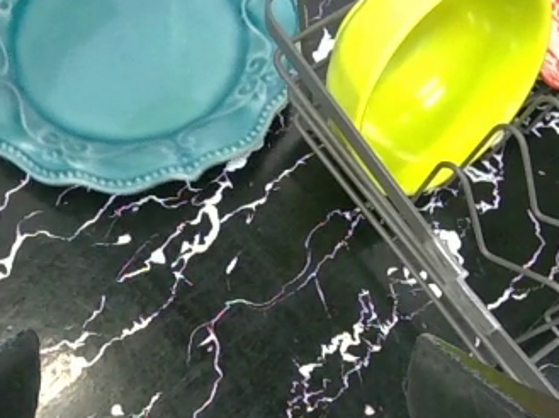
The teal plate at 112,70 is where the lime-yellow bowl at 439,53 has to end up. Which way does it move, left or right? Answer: left
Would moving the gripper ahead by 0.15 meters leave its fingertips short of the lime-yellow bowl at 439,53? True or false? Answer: true
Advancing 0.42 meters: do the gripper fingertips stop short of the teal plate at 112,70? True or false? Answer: false
